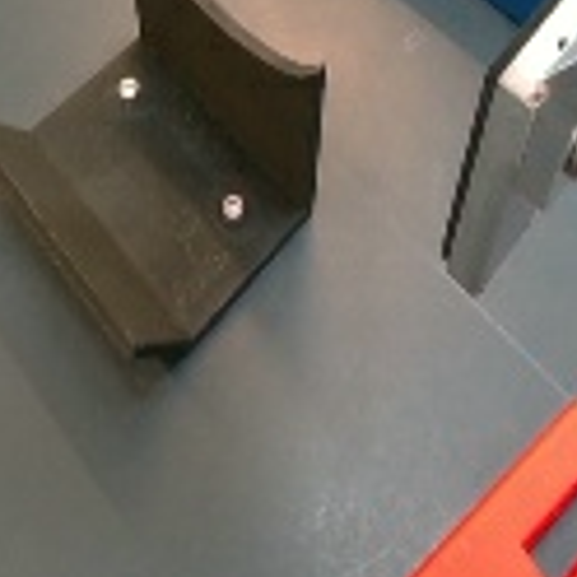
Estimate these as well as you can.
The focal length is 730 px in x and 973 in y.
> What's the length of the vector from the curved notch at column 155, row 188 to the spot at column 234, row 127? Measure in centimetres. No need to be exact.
I'd say 4 centimetres.
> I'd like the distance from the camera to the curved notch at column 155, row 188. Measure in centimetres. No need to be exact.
Looks like 34 centimetres.
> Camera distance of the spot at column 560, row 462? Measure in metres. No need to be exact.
Approximately 0.28 metres.
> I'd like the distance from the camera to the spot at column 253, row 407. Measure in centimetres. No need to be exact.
The camera is 31 centimetres from the spot at column 253, row 407.
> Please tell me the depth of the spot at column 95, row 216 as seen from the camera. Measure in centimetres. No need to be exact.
Approximately 33 centimetres.
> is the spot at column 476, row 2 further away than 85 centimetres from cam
nope
